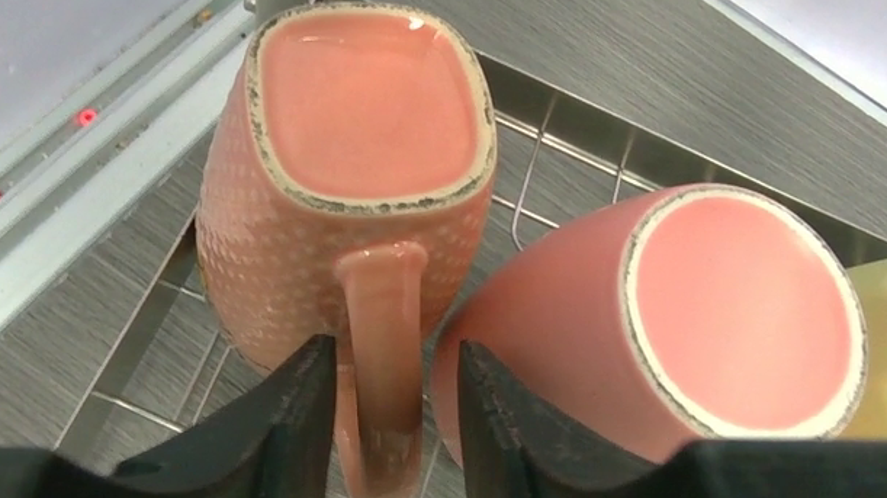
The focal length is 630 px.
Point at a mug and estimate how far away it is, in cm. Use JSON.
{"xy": [353, 148], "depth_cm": 11.7}
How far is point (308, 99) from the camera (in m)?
0.119
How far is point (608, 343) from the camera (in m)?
0.120
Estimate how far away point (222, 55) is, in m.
0.298
